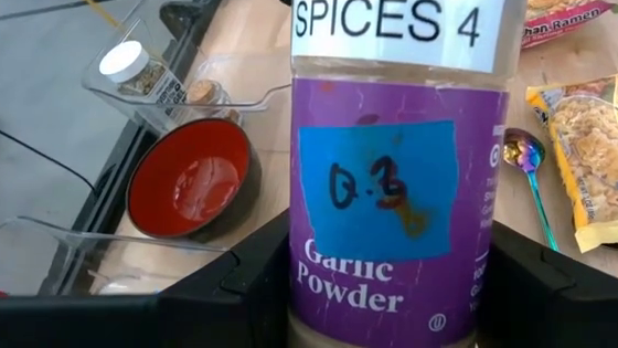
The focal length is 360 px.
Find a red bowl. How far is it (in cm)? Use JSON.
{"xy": [195, 180], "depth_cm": 32.8}
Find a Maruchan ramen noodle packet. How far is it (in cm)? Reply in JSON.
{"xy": [615, 117], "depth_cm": 25.0}
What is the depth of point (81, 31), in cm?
248.6
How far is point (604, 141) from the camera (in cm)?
24.5
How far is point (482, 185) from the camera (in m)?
0.064
